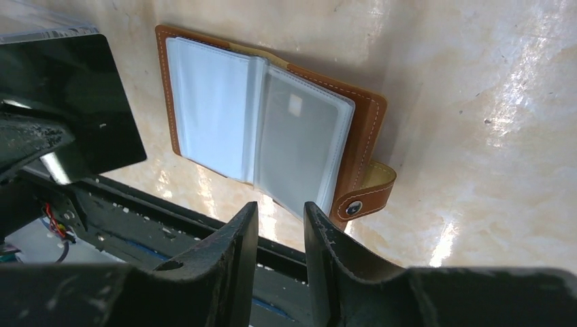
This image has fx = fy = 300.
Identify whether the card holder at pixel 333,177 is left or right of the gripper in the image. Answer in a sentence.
Pretty sure it's right.
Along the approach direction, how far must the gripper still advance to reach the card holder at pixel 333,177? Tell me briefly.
0.021 metres forward.
